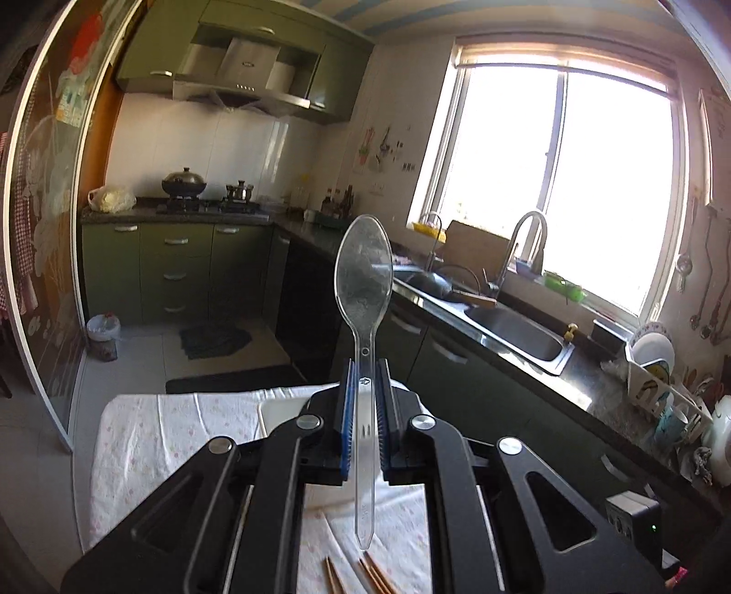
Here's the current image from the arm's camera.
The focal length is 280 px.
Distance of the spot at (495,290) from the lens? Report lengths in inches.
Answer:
About 41.2 in.
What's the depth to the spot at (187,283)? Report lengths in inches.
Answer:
About 59.5 in.
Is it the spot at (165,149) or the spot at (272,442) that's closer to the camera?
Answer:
The spot at (272,442).
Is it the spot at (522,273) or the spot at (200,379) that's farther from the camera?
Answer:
The spot at (200,379).
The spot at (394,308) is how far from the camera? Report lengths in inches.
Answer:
About 36.7 in.
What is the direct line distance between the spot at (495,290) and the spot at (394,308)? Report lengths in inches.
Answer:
About 17.7 in.
